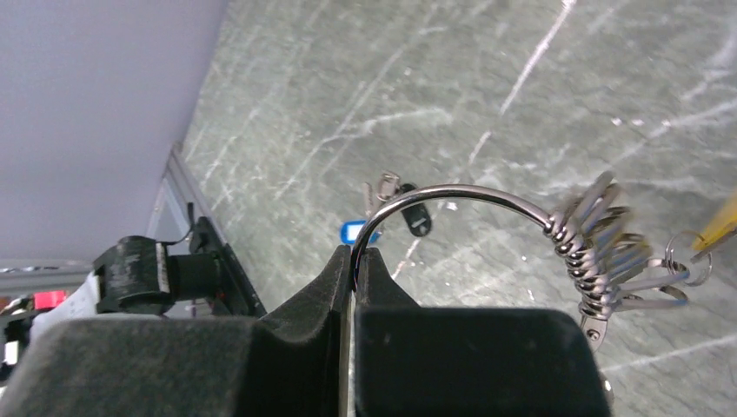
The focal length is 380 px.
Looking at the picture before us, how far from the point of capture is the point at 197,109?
0.634m

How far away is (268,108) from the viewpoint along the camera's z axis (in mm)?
483

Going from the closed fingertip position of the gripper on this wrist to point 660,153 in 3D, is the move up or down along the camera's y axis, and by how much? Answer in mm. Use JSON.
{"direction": "up", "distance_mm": 48}

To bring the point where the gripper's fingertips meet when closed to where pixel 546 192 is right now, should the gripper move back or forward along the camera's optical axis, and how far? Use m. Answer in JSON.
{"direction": "forward", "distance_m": 0.099}

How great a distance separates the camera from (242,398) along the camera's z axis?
31mm

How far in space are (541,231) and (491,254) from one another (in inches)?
1.55

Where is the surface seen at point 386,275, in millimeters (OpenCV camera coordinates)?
(3, 20, 109)

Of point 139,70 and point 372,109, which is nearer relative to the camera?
point 372,109

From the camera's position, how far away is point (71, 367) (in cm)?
3.1

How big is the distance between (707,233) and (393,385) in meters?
0.235

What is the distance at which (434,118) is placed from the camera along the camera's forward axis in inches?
12.21

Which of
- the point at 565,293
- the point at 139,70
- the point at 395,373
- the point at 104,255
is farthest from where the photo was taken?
the point at 139,70

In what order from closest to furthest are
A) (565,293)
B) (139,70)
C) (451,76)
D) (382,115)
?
(565,293), (451,76), (382,115), (139,70)

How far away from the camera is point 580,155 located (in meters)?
0.235

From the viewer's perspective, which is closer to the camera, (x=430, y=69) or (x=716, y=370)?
(x=716, y=370)

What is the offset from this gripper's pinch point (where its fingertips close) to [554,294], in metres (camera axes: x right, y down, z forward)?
(0.121, 0.038, 0.092)

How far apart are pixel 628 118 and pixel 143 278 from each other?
48.5cm

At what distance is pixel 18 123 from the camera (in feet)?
1.771

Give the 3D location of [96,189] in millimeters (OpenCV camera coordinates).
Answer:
(-493, -30, 658)

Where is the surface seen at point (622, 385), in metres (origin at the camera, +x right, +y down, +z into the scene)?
(0.141, 0.102, 0.213)

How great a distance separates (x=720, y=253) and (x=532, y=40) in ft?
0.556

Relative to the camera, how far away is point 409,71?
331mm

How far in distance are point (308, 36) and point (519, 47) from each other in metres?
0.261

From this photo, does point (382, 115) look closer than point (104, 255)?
Yes

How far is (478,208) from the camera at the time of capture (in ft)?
0.918

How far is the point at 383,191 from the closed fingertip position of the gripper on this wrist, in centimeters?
19.3

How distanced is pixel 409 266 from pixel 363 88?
0.584 feet
